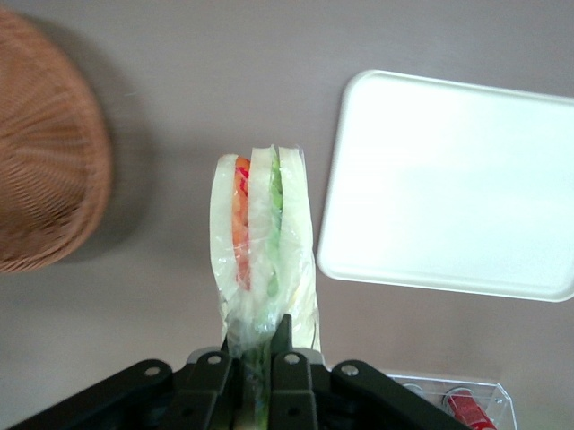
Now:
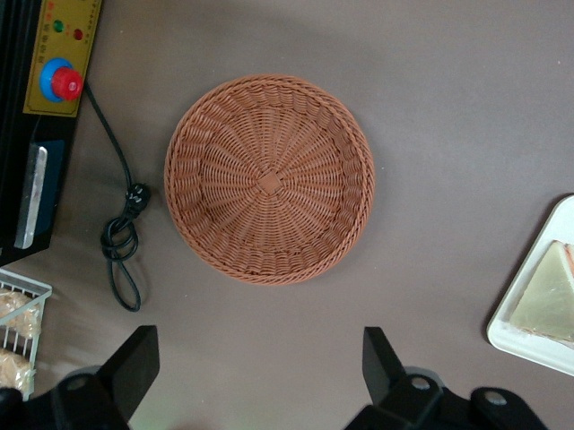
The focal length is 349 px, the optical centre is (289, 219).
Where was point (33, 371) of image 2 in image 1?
out of view
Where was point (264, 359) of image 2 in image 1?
[90, 354]
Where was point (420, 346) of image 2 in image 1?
hidden
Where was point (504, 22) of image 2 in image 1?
out of view
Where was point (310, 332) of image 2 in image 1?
[127, 312]
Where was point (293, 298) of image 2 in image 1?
[91, 279]
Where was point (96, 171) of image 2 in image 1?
out of view
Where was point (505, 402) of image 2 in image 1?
on the gripper
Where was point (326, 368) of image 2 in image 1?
[161, 347]
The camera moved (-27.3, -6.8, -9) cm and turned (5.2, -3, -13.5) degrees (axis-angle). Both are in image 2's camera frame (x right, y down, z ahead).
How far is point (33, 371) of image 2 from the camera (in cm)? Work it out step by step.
In image 1: out of view, so can't triangulate
Estimated depth ≈ 64.6 cm
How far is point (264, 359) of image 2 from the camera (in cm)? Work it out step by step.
In image 1: (90, 354)
Lens distortion: small
Without the rotation = (90, 354) rotated by (-5.2, 3, 13.5) degrees = (78, 338)
Parallax in x = 78 - 264 = -186 px
Pixels from centre = 78 - 289 = -211 px
Depth = (focal length * move right - pixels from centre * move ahead) / parallax = (349 * (-27.3) - (-211) * (-9)) / (-186) = (-9527.7 - 1899) / (-186) = -11426.7 / (-186) = 61.4 cm
